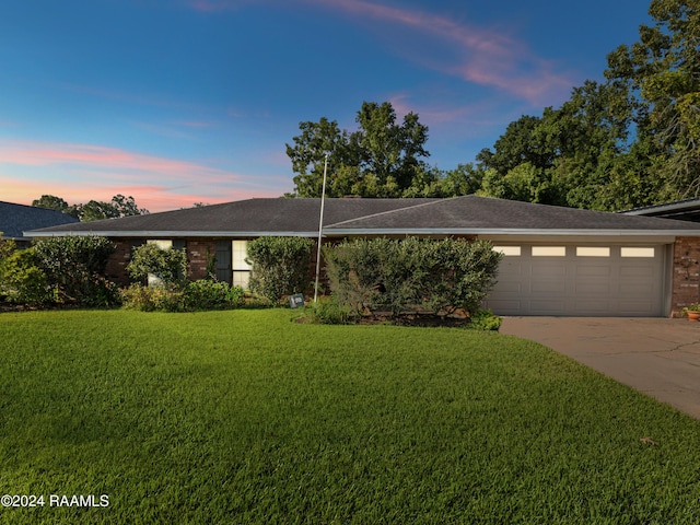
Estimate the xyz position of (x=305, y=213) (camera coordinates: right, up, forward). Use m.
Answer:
(-1.75, 1.93, 14.70)

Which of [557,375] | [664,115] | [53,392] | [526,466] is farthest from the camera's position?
[664,115]

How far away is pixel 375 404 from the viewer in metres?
4.05

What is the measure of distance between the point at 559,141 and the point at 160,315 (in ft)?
115

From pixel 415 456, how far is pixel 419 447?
0.14 meters

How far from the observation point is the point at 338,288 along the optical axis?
30.8 feet

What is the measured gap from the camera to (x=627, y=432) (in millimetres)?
3490

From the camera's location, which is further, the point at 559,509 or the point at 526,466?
the point at 526,466

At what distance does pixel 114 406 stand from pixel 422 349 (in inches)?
177

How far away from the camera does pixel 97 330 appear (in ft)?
24.9

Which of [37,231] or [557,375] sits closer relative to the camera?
[557,375]

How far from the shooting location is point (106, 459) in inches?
115

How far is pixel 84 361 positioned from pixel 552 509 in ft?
20.2

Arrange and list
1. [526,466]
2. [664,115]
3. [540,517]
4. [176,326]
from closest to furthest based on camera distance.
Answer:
[540,517] < [526,466] < [176,326] < [664,115]

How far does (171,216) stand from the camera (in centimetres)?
1427

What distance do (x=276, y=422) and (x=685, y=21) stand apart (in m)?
30.5

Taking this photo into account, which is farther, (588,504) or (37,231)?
(37,231)

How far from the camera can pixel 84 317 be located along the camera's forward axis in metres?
9.01

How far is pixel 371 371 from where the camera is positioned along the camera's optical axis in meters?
5.20

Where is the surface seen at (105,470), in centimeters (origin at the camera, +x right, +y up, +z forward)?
(-183, -156, 278)

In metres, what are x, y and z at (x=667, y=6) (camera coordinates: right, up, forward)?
(18.06, 14.58, 21.11)

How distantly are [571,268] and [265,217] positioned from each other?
10344 mm

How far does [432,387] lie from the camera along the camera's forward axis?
4.58 m
